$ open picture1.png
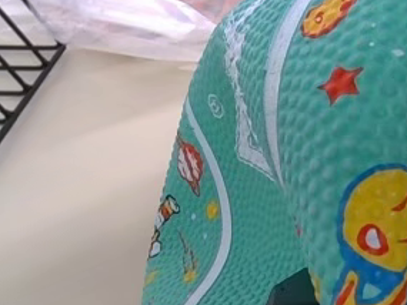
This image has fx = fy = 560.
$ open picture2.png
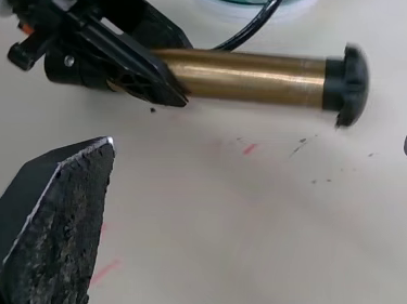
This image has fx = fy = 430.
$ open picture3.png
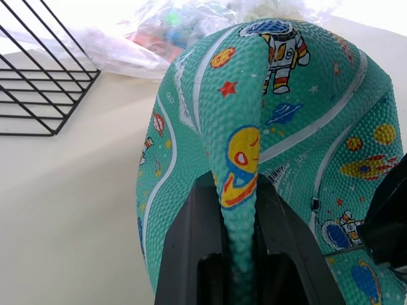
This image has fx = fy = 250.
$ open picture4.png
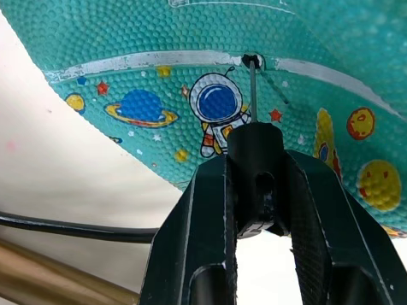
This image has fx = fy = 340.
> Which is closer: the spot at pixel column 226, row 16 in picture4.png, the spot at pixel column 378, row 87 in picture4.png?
spot at pixel column 378, row 87 in picture4.png
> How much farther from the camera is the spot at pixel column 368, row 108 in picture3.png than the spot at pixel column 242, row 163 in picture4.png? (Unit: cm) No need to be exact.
4
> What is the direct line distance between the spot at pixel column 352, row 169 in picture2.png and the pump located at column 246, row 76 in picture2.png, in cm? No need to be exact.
8
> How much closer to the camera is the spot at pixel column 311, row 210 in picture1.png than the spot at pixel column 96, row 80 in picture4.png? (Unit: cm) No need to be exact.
6
